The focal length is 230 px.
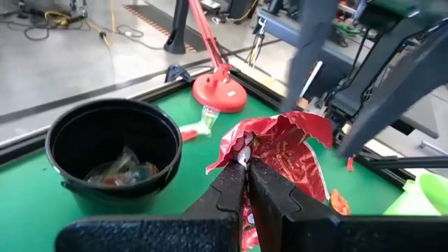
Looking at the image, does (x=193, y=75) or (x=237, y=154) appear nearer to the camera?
(x=237, y=154)

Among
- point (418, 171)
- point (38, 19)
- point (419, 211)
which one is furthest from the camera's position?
point (38, 19)

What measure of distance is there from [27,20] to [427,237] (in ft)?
10.069

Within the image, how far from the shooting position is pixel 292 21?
95.3cm

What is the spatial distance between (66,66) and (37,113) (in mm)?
609

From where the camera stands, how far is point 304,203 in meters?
0.064

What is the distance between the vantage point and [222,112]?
56.6 centimetres

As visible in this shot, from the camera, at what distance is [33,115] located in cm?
139.3

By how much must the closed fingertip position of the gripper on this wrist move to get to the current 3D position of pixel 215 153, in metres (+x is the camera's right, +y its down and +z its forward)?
(-0.030, 0.032, 0.345)

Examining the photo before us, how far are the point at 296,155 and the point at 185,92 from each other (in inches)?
19.23

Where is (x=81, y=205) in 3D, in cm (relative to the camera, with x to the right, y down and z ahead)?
(-17.5, 9.3, 27.2)

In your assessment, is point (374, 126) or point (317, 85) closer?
point (374, 126)

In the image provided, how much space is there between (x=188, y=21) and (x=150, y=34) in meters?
0.870

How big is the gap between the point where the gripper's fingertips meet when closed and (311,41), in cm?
7.1

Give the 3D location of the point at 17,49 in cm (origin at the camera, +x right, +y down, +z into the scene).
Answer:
(-168.2, -63.7, 181.5)

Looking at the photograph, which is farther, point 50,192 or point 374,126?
point 50,192

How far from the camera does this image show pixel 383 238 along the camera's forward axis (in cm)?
3.6

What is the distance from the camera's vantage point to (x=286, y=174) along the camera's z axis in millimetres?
122

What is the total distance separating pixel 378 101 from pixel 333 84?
81.7 cm

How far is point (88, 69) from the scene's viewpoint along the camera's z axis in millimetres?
1905

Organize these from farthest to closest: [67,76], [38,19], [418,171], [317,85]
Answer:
[38,19] → [67,76] → [317,85] → [418,171]

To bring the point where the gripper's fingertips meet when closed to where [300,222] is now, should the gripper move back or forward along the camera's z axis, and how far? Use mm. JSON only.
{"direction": "back", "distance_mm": 59}

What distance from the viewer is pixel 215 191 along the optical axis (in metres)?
0.071

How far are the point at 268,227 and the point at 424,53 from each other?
0.099 meters

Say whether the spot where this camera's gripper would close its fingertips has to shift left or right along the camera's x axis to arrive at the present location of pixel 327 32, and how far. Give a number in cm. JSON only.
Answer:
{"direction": "right", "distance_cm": 4.0}

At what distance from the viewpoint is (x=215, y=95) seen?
56.6cm

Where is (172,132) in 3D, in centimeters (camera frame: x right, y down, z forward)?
(-7.5, 0.6, 31.4)
